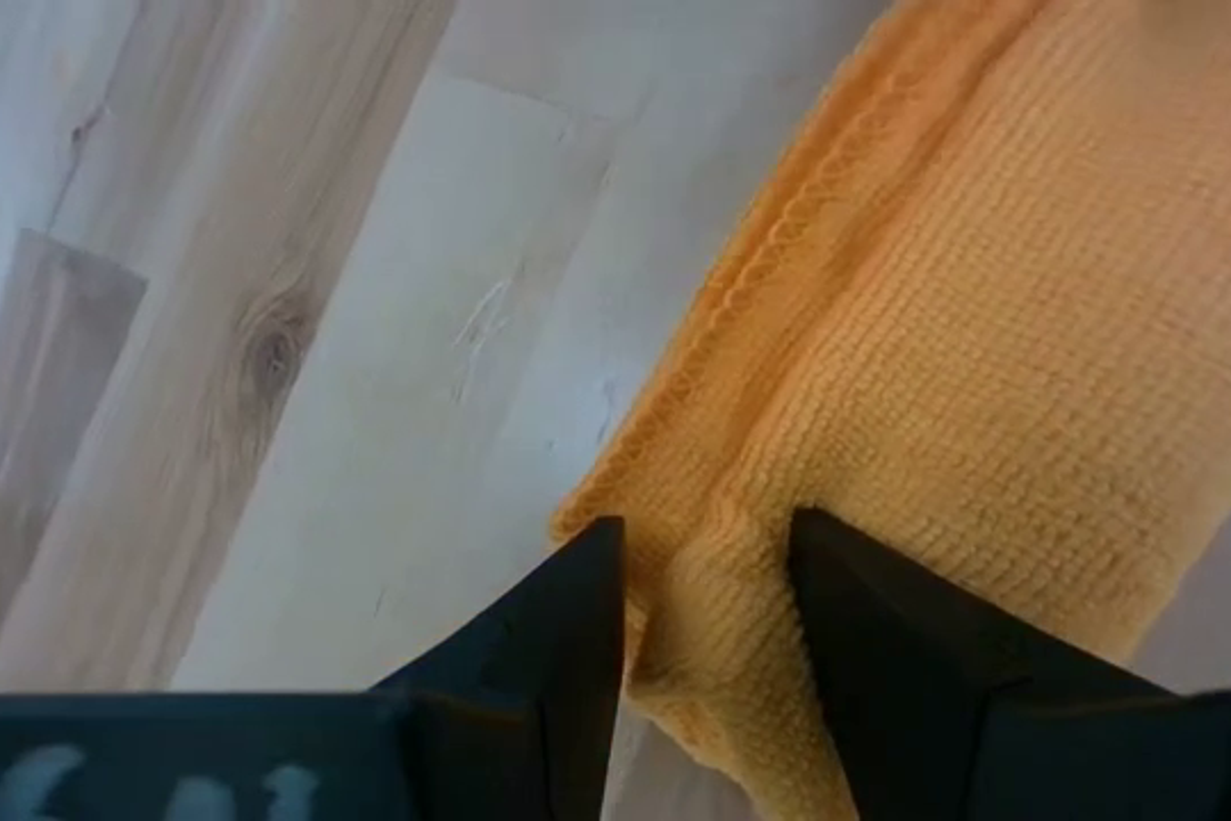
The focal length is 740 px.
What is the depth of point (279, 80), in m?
0.146
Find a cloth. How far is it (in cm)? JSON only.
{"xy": [1024, 315], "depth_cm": 9.6}
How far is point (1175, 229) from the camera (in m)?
0.094
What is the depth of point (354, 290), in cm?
13.7
